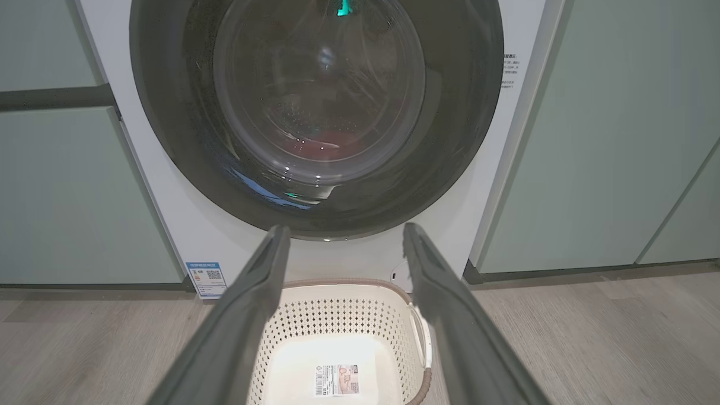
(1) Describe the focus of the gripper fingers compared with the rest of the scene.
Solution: The gripper fingers are blurry, while the scene behind them is fairly sharp.
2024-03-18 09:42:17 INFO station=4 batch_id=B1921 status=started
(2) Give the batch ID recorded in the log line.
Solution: B1921
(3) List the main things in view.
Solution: Washing machine, basket, cabinets, floor, gripper fingers
(4) Estimate how far from the lens the basket near [338, 295] is.
Solution: It's roughly 57.7 cm from the lens.
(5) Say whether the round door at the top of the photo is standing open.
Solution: No, it's closed.
(6) Which of the two, the point at [484, 111] or the point at [542, 183], is further from the camera?
Solution: The point at [542, 183], it's more distant.
(7) is the point at [589, 61] closer than 23 cm to the camera
(yes/no)
Solution: No.
